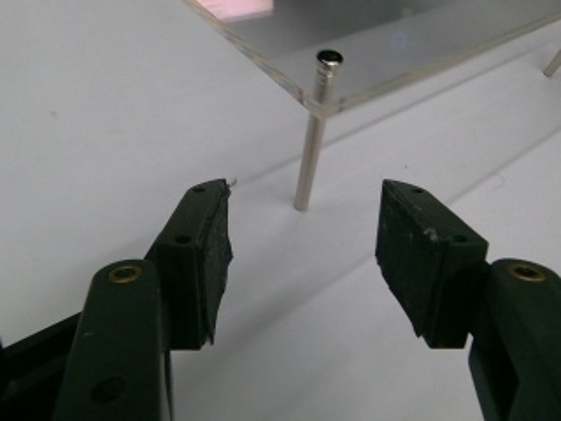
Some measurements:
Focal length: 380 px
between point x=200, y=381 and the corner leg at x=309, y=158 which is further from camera Of the pair point x=200, y=381 and the corner leg at x=309, y=158, the one farther out is the corner leg at x=309, y=158.
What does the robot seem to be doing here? Possibly reaching toward a metal post
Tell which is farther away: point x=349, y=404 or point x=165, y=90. Between point x=165, y=90 and point x=349, y=404, the one that lies farther from the camera is point x=165, y=90.
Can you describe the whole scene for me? Two black gripper jaws reach in from the bottom of the view over a plain white surface. Beyond them, a thin silver metal post stands at the corner of a clear, see-through sheet, and part of another post shows near the right edge. A small pinkish patch is visible near the top.
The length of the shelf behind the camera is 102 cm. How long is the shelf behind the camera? The shelf behind the camera is 102 cm long.
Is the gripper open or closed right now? The gripper is open, with a wide gap between its two black jaws.
